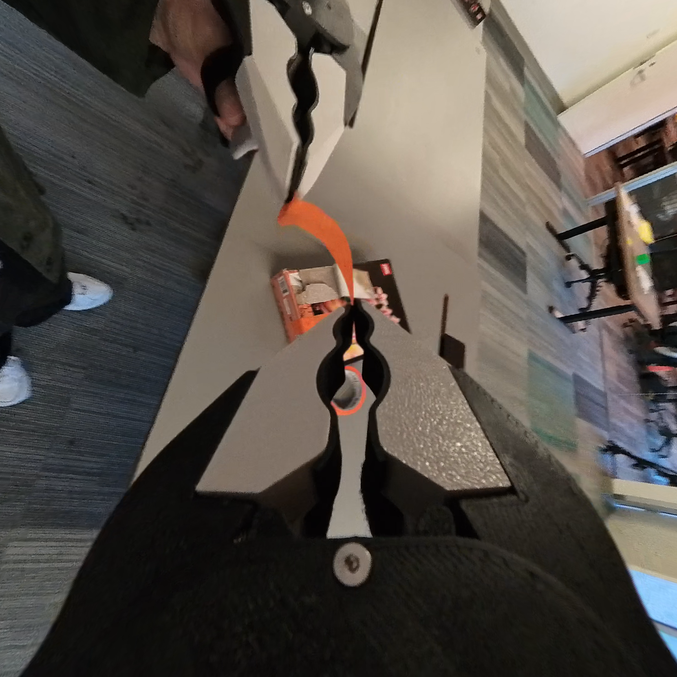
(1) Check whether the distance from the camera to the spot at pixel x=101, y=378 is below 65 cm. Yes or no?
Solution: no
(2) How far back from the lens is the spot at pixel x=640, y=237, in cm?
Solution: approx. 301.8 cm
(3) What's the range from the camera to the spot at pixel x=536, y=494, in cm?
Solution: approx. 6.2 cm
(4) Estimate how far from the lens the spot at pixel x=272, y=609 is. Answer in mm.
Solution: approx. 47 mm
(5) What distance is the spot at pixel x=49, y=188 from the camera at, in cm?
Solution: approx. 108.1 cm
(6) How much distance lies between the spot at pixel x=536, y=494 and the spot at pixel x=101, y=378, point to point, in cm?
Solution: approx. 127.5 cm
